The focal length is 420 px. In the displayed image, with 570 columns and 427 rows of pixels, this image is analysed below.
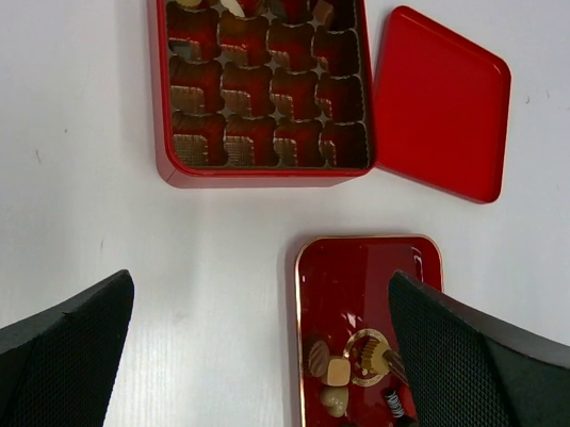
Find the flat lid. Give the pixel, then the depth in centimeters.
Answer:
[441, 102], 48.4 centimeters

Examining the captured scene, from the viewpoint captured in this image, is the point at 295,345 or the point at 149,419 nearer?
the point at 149,419

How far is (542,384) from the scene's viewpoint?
0.068 meters

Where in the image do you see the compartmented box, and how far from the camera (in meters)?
(158,92), 0.320 meters

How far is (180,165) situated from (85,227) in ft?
0.307

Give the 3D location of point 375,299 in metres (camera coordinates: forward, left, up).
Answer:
(0.416, -0.090, -0.086)

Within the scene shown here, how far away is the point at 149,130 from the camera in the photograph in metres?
0.348

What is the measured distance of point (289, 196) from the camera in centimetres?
39.4

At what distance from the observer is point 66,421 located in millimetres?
96

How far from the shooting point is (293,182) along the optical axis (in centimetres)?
36.7

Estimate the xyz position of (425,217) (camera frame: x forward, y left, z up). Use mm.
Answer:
(458, -152, -5)

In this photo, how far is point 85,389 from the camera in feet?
0.349

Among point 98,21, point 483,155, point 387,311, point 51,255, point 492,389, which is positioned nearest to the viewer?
point 492,389

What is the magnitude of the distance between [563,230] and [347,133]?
35.9 centimetres

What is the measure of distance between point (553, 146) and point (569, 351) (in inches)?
22.75

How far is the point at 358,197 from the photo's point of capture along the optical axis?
426mm

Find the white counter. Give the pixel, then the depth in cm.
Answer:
(34,134), 31.2 cm

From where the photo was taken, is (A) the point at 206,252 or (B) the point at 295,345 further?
(B) the point at 295,345

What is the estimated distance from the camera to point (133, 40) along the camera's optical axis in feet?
1.152

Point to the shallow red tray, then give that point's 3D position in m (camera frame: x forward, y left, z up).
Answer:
[354,283], at (0.408, -0.067, -0.069)

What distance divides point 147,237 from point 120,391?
0.122 meters
